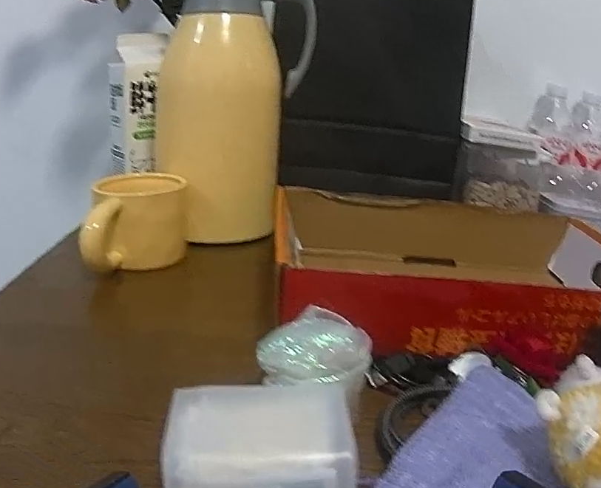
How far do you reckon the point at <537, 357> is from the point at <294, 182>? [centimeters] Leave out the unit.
46.1

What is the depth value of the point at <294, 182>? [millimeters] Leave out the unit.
724

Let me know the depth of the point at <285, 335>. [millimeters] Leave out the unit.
297

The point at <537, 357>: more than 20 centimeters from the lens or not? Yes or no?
yes

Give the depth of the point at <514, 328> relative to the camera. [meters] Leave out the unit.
0.358

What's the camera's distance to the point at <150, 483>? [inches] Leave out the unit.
9.8

